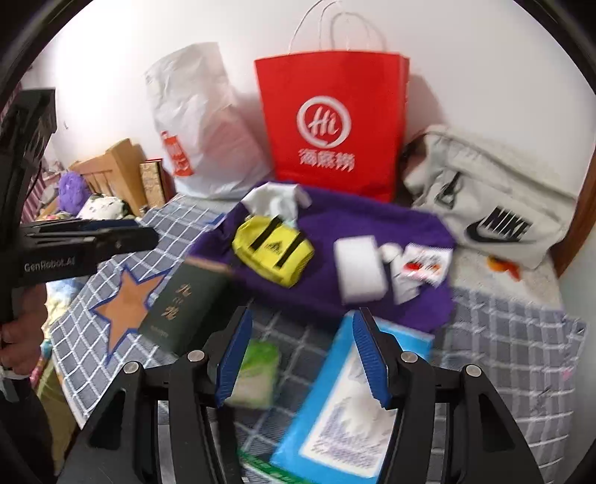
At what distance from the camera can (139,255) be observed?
1.220 feet

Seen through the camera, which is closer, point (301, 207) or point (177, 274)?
point (177, 274)

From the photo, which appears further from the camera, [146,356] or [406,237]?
[406,237]

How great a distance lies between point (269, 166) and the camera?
446 mm

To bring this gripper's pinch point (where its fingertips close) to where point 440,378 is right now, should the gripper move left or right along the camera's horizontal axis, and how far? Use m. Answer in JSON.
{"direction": "right", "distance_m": 0.050}

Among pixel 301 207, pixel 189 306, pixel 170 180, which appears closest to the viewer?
pixel 189 306

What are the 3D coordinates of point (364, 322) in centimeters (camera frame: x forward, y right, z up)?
(10.1, 2.9, -3.2)

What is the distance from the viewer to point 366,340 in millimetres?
95

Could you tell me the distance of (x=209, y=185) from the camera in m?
0.414

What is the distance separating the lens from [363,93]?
252mm

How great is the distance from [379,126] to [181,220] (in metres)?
0.407

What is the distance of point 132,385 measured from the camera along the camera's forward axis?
0.169ft

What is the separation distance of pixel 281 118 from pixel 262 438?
445mm

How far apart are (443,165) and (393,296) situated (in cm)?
21.3

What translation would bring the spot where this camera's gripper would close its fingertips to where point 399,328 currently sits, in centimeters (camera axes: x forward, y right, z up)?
(6.1, 8.8, -3.3)

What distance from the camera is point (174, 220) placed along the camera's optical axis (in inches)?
16.83

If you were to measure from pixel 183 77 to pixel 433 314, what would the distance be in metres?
0.490

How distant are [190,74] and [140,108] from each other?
1.820ft

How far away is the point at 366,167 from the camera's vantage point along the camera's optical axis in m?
0.335

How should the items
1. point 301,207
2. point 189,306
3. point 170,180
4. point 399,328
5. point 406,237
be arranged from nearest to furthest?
point 399,328
point 189,306
point 406,237
point 301,207
point 170,180

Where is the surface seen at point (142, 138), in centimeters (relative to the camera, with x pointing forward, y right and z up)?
(65.4, -63.2, 45.3)

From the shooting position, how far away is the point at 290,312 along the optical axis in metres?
0.275

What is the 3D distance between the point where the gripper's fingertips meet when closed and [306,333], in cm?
13.9

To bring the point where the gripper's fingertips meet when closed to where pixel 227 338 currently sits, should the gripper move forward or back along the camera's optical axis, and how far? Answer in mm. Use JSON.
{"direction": "back", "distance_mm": 44}

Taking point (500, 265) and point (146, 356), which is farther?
point (500, 265)

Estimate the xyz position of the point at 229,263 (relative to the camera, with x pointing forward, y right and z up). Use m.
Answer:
(0.330, -0.110, -0.015)

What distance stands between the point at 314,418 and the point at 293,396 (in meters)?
0.066
